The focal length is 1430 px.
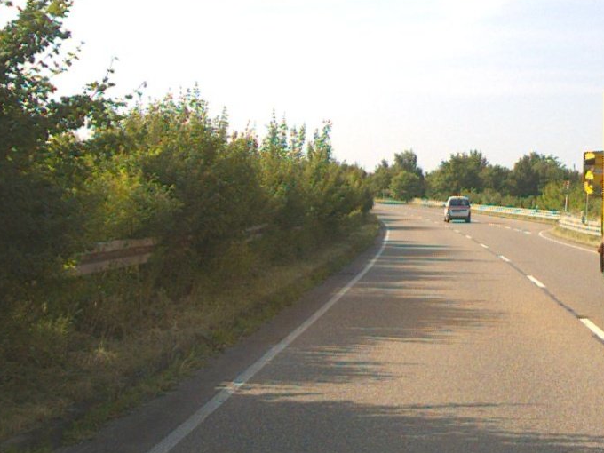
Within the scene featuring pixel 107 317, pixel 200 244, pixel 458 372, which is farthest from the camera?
pixel 200 244

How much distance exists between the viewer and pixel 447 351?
15.1 meters

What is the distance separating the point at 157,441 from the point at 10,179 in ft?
6.10

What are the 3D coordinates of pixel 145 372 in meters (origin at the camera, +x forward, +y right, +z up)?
(11.93, -1.26, -1.13)

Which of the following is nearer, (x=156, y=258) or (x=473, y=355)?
(x=473, y=355)

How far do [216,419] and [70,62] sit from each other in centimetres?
264

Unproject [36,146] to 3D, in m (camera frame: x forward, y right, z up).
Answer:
(9.41, -1.67, 0.49)

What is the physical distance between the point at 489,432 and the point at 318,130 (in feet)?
127

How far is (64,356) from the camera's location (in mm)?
12150

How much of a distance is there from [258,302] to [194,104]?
371cm

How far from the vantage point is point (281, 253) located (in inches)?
1170

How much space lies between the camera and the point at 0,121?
30.9ft

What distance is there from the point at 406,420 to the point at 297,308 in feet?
35.7

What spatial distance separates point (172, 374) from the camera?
40.9 feet

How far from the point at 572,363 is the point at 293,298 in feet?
27.7

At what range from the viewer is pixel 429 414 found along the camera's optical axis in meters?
10.6

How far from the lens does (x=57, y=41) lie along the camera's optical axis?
904 centimetres

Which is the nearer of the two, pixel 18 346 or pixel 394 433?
pixel 394 433

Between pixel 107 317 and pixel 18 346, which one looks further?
pixel 107 317

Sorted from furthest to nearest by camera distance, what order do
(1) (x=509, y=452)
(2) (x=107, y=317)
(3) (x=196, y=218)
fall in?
1. (3) (x=196, y=218)
2. (2) (x=107, y=317)
3. (1) (x=509, y=452)

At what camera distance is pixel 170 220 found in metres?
16.8

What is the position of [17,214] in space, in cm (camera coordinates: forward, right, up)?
(997, -190, 8)

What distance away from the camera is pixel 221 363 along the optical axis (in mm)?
13899
